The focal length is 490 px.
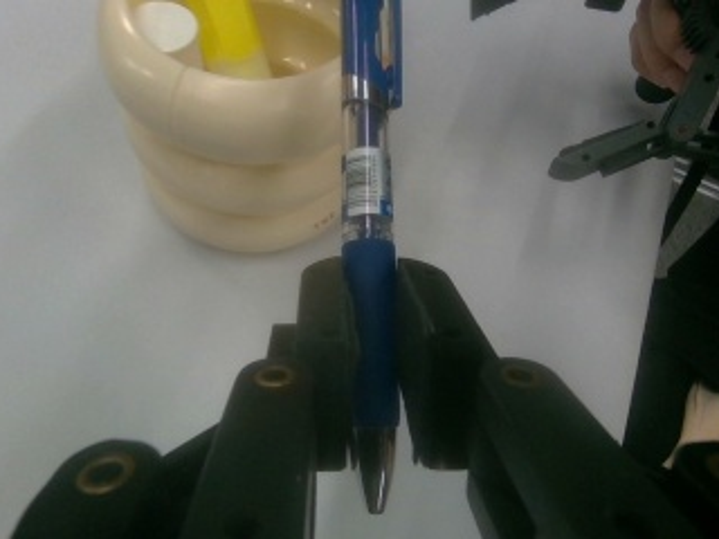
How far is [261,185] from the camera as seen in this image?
175 millimetres

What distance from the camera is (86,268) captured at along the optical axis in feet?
0.678

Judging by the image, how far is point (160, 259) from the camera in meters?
0.215

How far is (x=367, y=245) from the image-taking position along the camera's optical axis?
8.9 cm

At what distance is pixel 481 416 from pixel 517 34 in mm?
330

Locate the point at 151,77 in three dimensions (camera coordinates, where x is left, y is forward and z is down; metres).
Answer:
(0.063, 0.142, -0.058)

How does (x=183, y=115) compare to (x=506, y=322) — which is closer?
(x=183, y=115)

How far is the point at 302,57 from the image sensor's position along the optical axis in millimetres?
221

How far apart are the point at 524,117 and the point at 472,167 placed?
0.056 meters

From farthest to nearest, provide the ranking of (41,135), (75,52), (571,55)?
(571,55) → (75,52) → (41,135)

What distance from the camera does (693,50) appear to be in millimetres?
212

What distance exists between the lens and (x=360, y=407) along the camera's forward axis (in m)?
0.086

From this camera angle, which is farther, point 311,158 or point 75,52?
point 75,52

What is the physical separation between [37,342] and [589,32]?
0.384m

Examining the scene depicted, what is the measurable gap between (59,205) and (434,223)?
18.3cm

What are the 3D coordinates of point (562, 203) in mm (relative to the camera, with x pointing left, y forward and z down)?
(-111, 275, -36)

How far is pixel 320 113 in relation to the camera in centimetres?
15.2
